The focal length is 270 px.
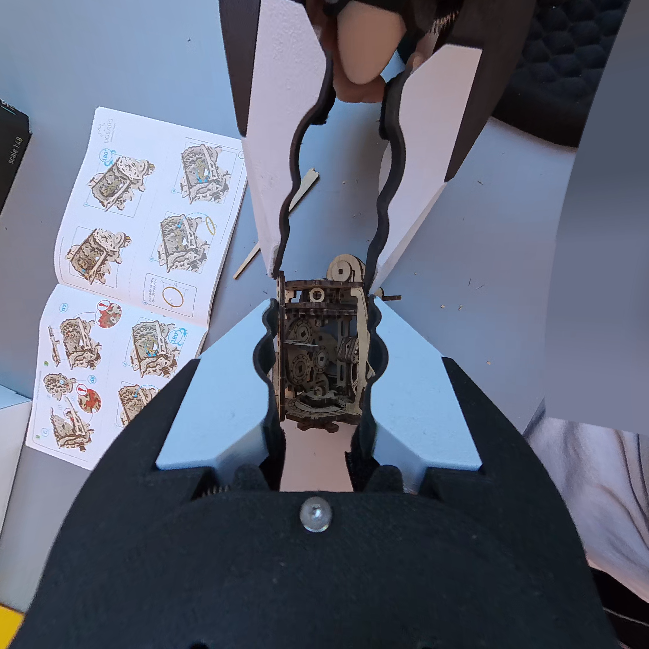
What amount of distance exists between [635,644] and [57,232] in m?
0.75

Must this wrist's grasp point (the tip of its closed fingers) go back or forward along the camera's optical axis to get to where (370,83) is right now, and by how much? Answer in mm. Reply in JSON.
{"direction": "back", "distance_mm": 22}

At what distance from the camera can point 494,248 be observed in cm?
19.9

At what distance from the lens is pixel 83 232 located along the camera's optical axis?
0.23 meters

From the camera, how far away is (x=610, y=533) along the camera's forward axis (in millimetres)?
222

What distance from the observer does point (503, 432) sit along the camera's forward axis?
68 mm

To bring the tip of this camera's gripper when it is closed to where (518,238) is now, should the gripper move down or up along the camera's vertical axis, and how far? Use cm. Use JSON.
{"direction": "up", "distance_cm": 4.8}

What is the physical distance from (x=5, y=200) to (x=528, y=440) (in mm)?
522

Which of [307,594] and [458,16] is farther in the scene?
[458,16]

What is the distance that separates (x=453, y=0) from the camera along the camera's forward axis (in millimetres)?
90

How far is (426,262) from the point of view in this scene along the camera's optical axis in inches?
8.06

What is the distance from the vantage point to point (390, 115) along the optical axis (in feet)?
0.34

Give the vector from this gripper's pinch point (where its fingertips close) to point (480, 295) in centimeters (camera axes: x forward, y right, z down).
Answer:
(4.9, 11.6, -0.7)

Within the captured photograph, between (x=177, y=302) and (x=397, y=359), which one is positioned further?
(x=177, y=302)

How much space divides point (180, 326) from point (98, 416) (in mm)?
109

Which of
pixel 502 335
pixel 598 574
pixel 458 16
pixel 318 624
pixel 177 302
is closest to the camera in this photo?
pixel 318 624

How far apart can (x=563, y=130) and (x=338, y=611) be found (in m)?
0.27

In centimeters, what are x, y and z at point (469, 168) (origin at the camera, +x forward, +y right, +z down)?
(19.8, 10.5, -11.4)

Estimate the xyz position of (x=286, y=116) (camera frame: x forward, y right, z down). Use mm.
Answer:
(102, -14, -78)

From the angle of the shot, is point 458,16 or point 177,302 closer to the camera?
point 458,16

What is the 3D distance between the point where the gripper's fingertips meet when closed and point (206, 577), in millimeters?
124

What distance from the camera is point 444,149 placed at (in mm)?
108

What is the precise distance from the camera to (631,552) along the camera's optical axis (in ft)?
0.71

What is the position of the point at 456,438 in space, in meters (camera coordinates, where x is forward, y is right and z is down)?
(0.067, 0.032, 0.028)

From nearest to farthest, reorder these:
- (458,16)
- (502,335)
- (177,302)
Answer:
1. (458,16)
2. (502,335)
3. (177,302)

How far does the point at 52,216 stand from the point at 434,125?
1.010 ft

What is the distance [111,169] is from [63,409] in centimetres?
20.9
